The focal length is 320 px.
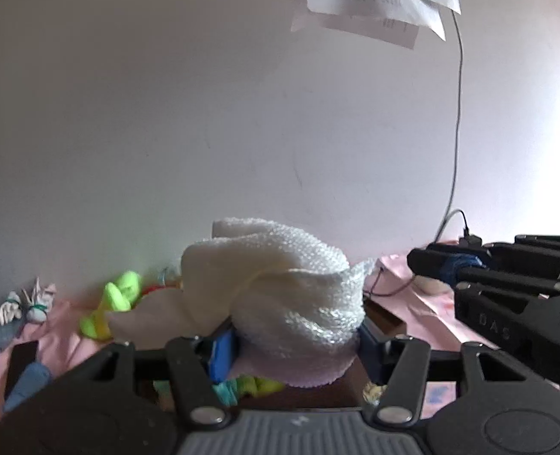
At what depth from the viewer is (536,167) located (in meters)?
0.804

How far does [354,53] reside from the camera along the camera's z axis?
65.1 centimetres

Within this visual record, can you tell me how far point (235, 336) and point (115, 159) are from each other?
65.7 cm

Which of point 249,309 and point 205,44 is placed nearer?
point 249,309

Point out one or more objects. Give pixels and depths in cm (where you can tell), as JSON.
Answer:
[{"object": "charger", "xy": [470, 241]}, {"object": "white fluffy towel", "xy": [288, 286], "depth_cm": 11.4}, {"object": "green plush", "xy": [117, 298], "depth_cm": 54.6}, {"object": "brown box", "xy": [382, 320]}]

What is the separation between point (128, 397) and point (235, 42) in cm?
71.2

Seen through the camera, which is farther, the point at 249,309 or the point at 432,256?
the point at 432,256

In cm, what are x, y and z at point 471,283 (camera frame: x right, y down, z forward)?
(8.5, 2.4, 12.2)

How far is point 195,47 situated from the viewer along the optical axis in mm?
602

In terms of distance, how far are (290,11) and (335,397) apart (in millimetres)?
739

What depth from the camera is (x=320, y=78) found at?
65.8cm

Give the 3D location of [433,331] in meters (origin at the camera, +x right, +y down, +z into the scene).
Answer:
(0.247, 0.168, 0.453)

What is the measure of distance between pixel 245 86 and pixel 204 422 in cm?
68.2

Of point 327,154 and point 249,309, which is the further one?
point 327,154

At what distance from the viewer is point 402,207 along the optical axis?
76.4 centimetres

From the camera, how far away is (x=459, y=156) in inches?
29.49

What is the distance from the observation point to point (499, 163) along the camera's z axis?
775 millimetres

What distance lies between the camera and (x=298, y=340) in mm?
106
